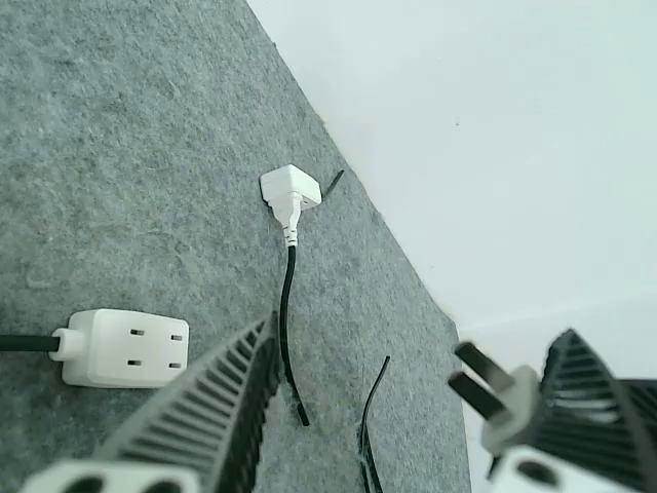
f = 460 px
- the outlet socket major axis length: 52 mm.
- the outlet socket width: 29 mm.
